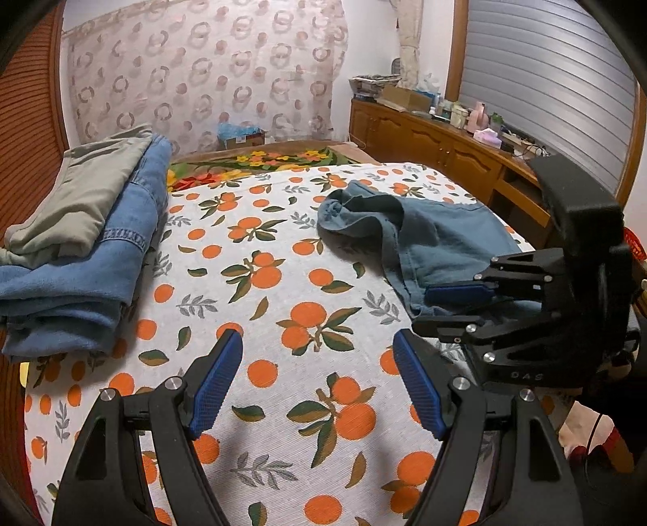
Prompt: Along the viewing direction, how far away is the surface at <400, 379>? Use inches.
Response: Looks like 5.4 in.

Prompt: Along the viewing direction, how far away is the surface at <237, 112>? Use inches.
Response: Looks like 54.0 in.

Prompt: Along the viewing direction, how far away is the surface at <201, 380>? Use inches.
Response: Looks like 2.9 in.

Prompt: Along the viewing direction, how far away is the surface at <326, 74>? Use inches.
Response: Looks like 54.0 in.

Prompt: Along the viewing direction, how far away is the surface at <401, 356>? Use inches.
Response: Looks like 4.0 in.

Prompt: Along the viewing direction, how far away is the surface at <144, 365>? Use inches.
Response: Looks like 5.0 in.

